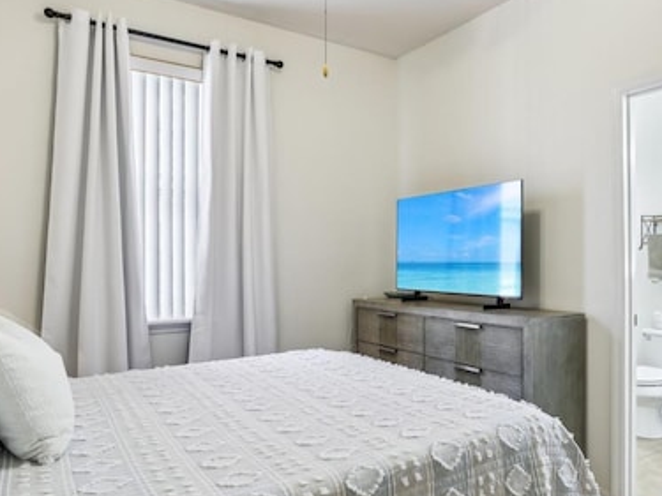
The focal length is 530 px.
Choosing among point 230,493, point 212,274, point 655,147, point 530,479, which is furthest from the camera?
point 655,147

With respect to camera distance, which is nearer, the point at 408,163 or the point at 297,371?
the point at 297,371

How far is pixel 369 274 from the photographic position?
4.06 m

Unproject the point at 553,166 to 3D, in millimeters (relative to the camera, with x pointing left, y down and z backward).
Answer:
(-1270, -459, -2929)

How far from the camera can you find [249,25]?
3676mm

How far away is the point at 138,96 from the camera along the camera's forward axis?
3.36 metres

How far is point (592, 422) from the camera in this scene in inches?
104

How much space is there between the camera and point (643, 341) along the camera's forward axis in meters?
3.96

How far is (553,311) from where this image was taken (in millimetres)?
2822

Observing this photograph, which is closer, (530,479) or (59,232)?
(530,479)

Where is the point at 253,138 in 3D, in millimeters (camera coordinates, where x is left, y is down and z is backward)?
(488, -706, -3556)

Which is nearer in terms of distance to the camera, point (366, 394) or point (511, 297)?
point (366, 394)

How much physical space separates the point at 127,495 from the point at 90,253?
2117mm

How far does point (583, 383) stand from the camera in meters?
2.67

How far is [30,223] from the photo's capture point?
9.98 feet

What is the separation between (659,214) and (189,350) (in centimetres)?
367

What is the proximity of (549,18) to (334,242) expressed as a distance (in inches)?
78.9

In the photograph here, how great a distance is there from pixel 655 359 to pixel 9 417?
4.15 meters

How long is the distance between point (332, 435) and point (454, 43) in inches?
120

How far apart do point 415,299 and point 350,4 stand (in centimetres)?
194

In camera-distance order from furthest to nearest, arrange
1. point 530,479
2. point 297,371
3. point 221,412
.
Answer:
point 297,371 > point 221,412 > point 530,479

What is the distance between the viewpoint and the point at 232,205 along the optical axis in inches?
136

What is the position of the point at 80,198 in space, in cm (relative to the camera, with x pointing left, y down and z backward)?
(136, -27, -310)
